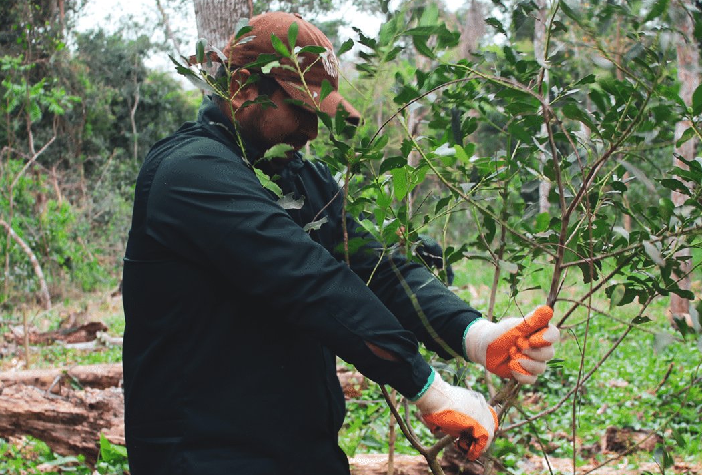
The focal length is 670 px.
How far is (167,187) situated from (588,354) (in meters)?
5.87

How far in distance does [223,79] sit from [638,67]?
34.6 inches

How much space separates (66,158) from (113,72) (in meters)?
3.51

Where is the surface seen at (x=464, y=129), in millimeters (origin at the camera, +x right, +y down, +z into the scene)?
(264, -252, 1610)

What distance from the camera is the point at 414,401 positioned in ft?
4.80

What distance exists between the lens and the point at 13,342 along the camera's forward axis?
853 cm

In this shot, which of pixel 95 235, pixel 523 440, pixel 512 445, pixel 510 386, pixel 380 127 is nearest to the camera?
pixel 380 127

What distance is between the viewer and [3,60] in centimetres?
1006

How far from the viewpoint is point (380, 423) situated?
16.1 feet

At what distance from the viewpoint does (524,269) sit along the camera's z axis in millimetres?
1750

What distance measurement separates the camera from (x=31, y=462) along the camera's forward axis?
12.6 feet

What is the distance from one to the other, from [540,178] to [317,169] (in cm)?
70

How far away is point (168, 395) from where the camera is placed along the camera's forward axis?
151cm

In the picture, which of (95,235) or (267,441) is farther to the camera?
(95,235)

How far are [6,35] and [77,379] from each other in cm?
1109

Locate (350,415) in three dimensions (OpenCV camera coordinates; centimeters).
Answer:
(0, 133, 494)

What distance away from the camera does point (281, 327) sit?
62.8 inches

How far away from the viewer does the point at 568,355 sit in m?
6.29

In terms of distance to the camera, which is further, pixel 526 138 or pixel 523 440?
pixel 523 440

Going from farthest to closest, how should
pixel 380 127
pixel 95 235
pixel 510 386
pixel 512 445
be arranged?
pixel 95 235 → pixel 512 445 → pixel 510 386 → pixel 380 127

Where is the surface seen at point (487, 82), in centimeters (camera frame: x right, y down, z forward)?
(31, -35, 159)

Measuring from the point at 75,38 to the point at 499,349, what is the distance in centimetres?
1853
